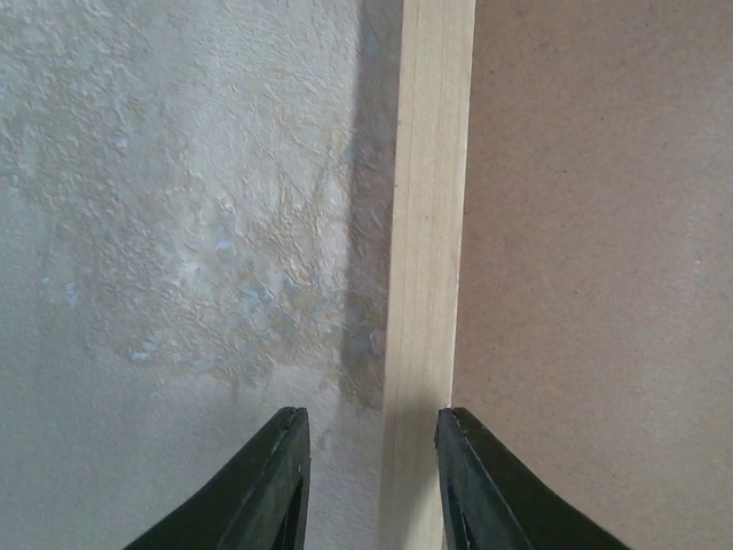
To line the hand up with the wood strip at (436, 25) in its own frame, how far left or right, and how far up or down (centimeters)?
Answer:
Go 1.3 cm to the right and 7.9 cm up.
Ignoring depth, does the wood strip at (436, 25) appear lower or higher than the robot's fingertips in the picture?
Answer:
The wood strip at (436, 25) is higher in the picture.
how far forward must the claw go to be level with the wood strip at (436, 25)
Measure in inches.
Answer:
Roughly 1.4 in.
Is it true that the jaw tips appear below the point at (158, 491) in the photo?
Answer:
No.
